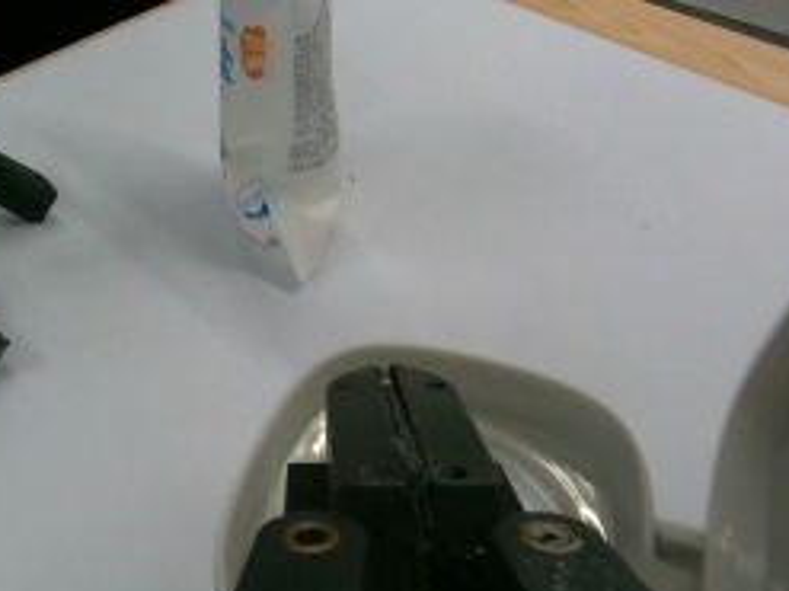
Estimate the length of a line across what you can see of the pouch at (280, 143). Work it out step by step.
Real size ≈ 4.6 cm
Opposite edges: (221, 146), (336, 142)
Size in pixels = √((336 − 221)² + (146 − 142)²) = 115 px
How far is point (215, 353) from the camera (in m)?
0.290
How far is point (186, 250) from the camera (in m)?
0.328
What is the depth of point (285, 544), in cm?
7.0
